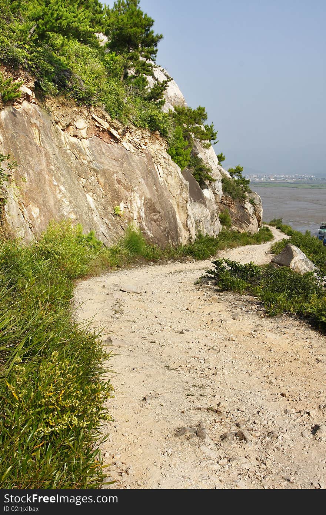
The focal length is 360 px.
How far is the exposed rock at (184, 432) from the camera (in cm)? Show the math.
Endpoints: (175, 433), (197, 431)
True span ≈ 21.4 cm
Apparent span = sqrt((197 - 175)^2 + (433 - 431)^2) = 22 px
Distance = focal length * true span / apparent span = 360 * 21.4 / 22 = 350.2 cm
